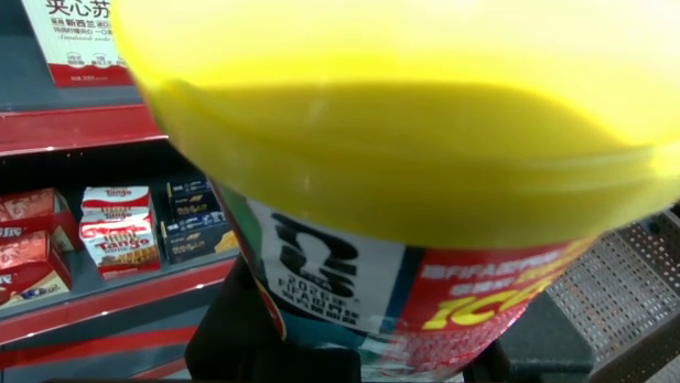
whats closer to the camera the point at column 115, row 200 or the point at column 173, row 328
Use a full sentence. Of the point at column 115, row 200 and the point at column 173, row 328, the lower depth value goes to the point at column 115, row 200.
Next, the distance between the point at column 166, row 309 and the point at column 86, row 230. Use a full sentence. Taking depth into account, the point at column 166, row 309 and the point at column 86, row 230 are 500mm apart.
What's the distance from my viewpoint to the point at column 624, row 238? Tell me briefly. The point at column 624, row 238 sits 640mm from the camera.
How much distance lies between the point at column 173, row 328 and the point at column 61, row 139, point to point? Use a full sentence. Measured point to point, the point at column 173, row 328 and the point at column 61, row 139 are 828mm apart.
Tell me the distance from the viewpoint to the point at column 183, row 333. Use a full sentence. Seen from the camera, the point at column 183, row 333 lies at a depth of 1037mm.
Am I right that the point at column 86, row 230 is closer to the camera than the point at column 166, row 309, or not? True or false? True.
